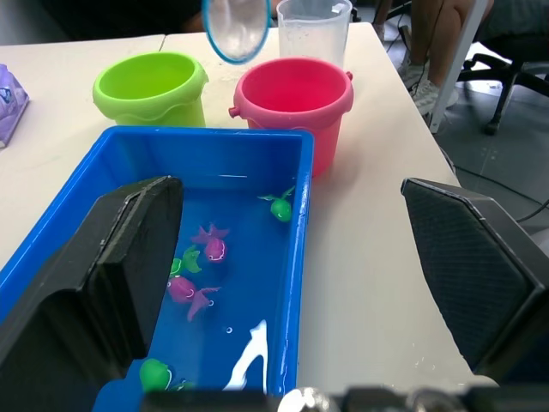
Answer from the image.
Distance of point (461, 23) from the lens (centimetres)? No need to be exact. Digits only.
111
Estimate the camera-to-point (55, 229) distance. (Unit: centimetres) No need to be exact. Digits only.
25
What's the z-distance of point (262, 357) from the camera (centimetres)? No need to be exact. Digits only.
23
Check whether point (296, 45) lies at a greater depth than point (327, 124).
Yes
